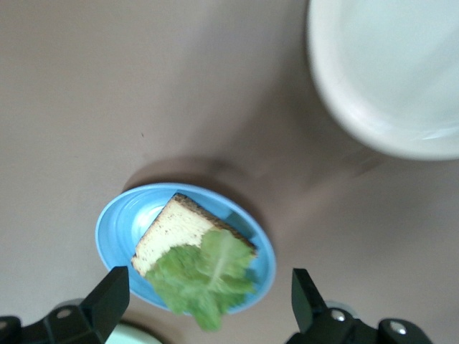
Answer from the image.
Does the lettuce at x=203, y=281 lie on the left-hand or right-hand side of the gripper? left
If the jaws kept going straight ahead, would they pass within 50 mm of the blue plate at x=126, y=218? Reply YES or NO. NO
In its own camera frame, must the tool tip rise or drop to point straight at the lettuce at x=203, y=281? down
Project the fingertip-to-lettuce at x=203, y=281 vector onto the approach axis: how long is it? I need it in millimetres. 130 mm
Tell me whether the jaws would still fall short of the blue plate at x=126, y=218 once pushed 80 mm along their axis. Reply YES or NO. YES
